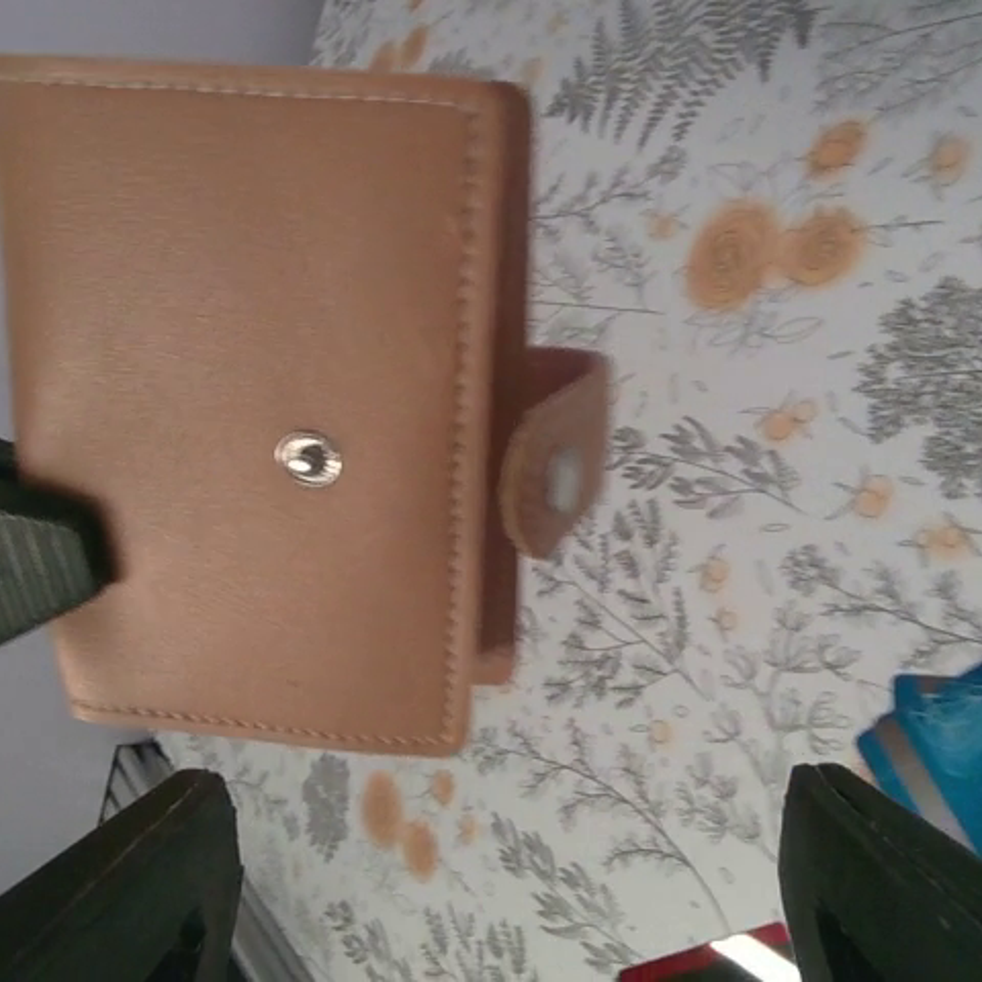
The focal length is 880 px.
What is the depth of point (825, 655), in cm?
30.5
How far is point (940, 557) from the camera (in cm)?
28.1
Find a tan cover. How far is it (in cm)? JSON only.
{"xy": [266, 215], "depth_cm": 11.5}
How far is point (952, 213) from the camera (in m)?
0.293
